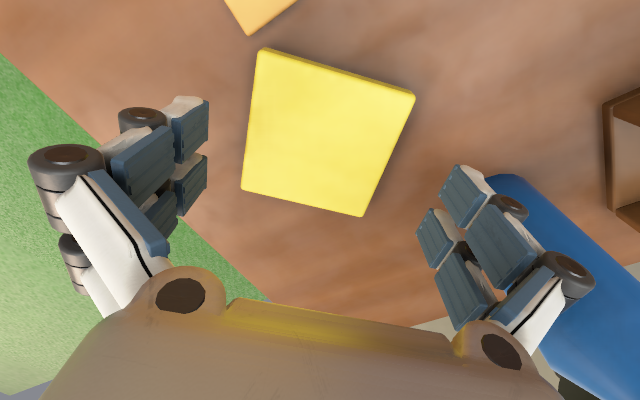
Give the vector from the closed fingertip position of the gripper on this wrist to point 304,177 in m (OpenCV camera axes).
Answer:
(-0.013, -0.002, 0.040)

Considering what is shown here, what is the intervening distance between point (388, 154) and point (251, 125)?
8.5 cm

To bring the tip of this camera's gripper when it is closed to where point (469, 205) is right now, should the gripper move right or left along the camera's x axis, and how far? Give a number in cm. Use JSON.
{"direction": "right", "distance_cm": 6.2}

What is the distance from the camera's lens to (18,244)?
1.36m

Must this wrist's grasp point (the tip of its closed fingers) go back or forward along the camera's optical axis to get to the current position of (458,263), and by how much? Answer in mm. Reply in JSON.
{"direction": "back", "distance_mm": 24}

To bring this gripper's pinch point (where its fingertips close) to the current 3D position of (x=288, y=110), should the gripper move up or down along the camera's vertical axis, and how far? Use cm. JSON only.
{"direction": "up", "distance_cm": 3.8}

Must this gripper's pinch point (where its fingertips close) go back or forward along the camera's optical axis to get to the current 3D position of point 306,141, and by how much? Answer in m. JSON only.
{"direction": "forward", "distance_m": 0.025}

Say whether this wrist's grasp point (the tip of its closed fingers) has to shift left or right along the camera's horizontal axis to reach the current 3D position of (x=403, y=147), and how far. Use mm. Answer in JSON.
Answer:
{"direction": "right", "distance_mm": 53}

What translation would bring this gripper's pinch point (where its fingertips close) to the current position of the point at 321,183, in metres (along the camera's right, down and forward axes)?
(-0.002, 0.002, 0.042)

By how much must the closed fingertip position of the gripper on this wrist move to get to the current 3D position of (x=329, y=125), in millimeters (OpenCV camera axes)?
(3, -31, 19)

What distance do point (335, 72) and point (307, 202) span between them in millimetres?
86

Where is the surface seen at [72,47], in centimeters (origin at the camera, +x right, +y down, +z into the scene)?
(-14.0, -8.6, 16.1)

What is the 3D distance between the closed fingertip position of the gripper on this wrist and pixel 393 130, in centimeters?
5.3

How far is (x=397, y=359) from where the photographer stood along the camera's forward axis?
0.05m

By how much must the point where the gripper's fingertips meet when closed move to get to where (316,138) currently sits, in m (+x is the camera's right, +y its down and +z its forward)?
(-0.005, -0.024, 0.024)

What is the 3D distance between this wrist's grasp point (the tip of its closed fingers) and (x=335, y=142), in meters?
0.03

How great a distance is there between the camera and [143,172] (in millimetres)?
88

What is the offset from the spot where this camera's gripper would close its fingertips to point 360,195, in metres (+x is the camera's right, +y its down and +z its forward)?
(0.025, 0.010, 0.047)

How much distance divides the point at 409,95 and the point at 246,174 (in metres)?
0.11

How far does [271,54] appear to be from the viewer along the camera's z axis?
0.15m
